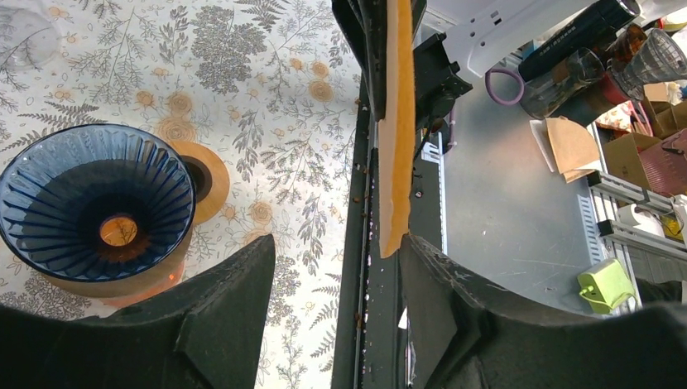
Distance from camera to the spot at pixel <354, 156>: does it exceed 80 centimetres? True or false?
False
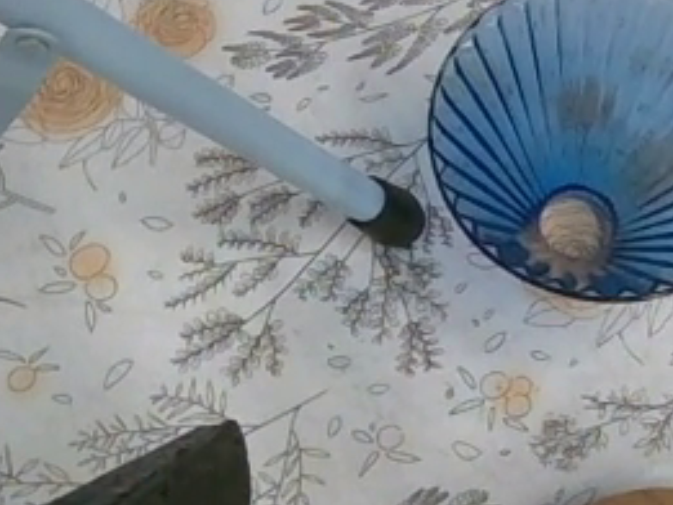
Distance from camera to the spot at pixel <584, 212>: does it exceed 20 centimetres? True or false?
True
